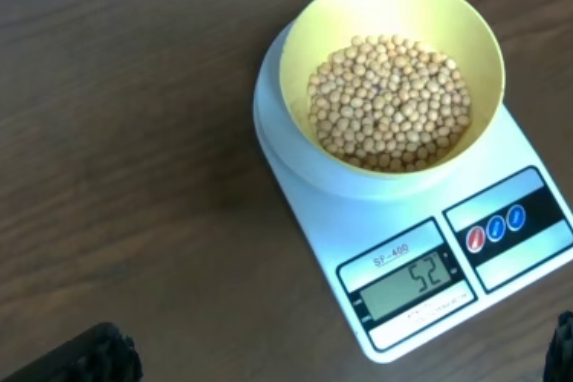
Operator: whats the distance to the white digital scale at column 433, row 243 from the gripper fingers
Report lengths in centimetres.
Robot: 20.9cm
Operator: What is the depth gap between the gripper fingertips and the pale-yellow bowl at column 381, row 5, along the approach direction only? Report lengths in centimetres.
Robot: 23.8cm
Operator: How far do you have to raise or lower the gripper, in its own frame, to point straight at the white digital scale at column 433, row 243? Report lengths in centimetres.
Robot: down by 9.4cm
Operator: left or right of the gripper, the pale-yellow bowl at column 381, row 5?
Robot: right
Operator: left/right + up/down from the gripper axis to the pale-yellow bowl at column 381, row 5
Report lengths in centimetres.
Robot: right by 2.3cm, up by 3.4cm
